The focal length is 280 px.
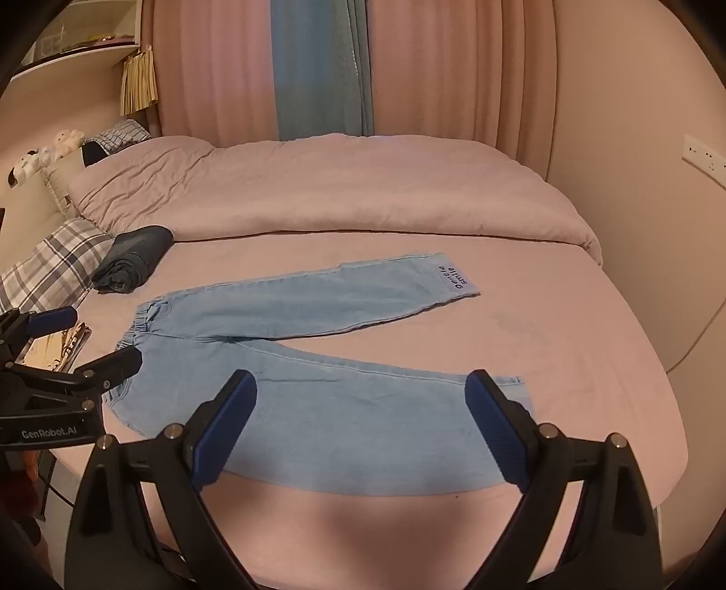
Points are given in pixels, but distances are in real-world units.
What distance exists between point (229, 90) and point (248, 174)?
71.2cm

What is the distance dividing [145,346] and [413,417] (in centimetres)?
44.9

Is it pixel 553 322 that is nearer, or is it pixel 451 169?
pixel 553 322

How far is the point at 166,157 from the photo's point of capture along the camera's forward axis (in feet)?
2.83

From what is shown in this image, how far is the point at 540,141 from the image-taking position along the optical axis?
1.05 meters

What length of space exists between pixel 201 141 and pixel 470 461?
1584mm

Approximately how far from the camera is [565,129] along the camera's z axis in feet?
2.96

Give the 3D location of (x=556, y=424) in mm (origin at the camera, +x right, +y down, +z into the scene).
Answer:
(245, 162, 267)

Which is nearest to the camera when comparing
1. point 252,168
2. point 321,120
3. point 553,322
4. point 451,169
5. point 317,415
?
point 317,415

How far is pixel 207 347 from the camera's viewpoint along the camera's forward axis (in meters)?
0.38

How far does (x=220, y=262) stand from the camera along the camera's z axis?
564 millimetres

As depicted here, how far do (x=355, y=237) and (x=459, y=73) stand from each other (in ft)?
3.42

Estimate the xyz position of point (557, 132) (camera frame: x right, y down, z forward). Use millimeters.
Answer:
(978, -829, 967)

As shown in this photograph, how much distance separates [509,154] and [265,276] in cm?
130.6

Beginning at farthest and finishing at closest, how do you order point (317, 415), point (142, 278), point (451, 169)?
point (451, 169)
point (142, 278)
point (317, 415)

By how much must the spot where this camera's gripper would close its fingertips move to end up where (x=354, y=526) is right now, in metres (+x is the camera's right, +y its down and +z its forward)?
(-0.010, 0.189, 0.078)

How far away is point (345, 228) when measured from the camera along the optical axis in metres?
0.62

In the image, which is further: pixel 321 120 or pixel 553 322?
pixel 321 120

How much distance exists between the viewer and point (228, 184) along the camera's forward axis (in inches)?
31.31

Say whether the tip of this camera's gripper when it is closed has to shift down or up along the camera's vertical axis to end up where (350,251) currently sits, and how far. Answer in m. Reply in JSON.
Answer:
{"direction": "up", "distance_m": 0.132}

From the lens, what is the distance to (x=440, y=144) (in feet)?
3.28

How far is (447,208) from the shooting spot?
0.58 m

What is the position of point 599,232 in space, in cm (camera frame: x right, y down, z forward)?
(96.4, -26.5, 81.4)

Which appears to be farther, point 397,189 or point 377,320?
point 397,189

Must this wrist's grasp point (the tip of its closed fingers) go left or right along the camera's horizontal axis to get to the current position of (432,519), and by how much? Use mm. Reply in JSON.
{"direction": "right", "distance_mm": 68}

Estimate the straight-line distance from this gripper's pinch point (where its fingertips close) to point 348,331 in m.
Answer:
0.28

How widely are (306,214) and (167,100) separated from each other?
1.42 meters
